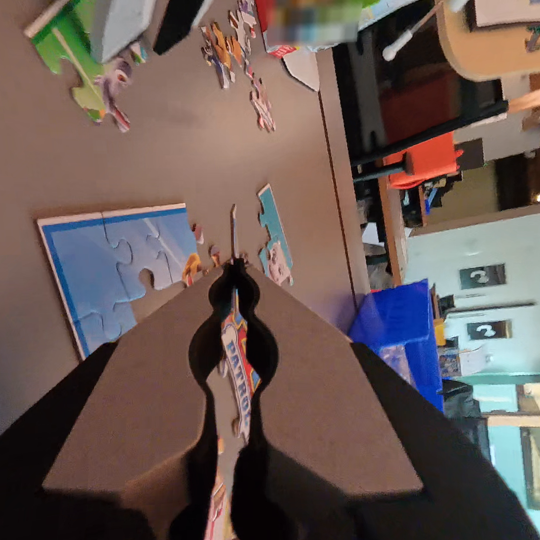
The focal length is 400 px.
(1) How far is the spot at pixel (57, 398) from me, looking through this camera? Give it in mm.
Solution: 74
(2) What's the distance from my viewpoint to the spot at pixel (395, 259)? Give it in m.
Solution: 1.835
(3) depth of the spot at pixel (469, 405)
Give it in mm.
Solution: 3828
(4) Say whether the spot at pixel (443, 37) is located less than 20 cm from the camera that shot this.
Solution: no
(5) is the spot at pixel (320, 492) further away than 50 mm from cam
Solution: yes
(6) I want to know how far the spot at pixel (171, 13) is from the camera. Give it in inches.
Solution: 8.0
